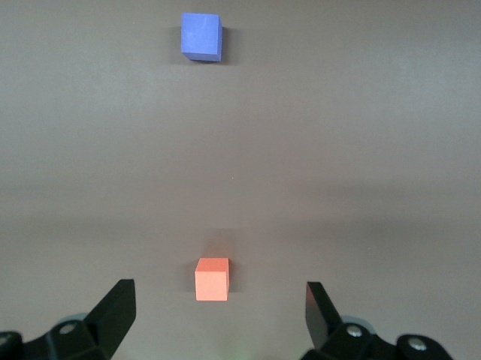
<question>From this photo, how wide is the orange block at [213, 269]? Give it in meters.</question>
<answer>0.064 m</answer>
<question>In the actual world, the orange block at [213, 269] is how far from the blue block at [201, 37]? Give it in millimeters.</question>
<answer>418 mm</answer>
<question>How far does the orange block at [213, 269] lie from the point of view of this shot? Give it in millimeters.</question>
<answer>567 mm</answer>
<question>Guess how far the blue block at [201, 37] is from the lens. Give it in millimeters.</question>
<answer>468 mm</answer>
